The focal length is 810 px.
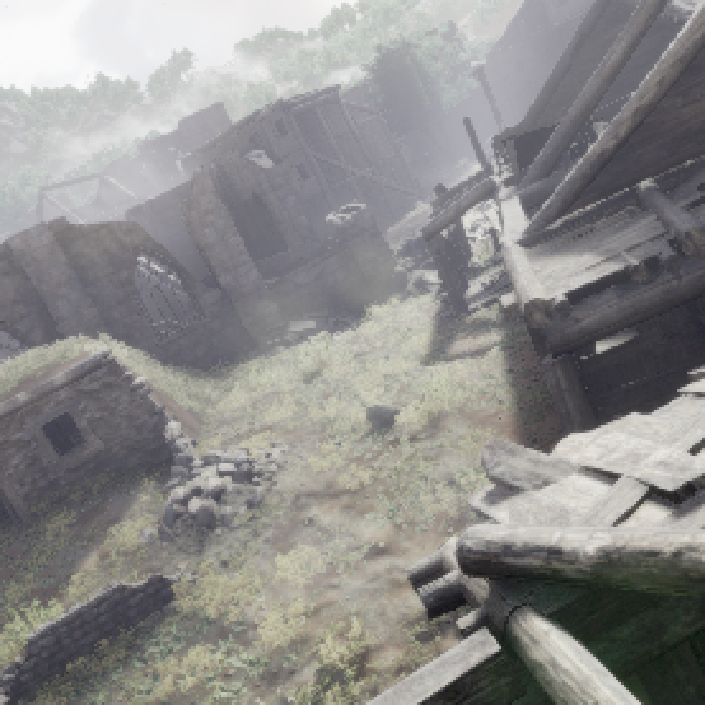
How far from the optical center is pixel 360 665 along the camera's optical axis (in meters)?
11.4

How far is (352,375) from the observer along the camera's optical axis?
21.5 m

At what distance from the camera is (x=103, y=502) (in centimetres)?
1816

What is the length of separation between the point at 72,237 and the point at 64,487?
34.5 ft

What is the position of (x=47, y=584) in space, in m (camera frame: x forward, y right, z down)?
(16.36, -6.24, 4.75)

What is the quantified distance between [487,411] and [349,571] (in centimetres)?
447

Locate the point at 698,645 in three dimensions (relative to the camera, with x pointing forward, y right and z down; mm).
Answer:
(6154, 2667, 2270)

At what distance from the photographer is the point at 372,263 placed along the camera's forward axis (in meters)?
29.7

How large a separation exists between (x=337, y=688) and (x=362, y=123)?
5000 centimetres

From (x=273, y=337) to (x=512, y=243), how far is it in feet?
51.5

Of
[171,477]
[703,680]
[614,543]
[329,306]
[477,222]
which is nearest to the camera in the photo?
[614,543]

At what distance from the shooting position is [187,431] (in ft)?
65.3

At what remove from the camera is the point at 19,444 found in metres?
18.6

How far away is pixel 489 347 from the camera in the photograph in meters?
19.8

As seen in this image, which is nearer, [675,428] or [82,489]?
[675,428]

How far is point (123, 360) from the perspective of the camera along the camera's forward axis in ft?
65.9

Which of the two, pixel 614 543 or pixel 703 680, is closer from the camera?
pixel 614 543

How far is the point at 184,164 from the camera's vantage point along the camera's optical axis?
55.2 meters

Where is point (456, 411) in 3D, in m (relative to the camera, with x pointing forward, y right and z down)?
(16.32, 2.08, 1.21)

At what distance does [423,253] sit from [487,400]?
21.3 metres

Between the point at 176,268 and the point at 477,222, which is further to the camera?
the point at 477,222

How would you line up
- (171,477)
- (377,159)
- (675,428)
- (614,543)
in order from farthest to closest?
(377,159)
(171,477)
(675,428)
(614,543)

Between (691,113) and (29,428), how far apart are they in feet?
49.0
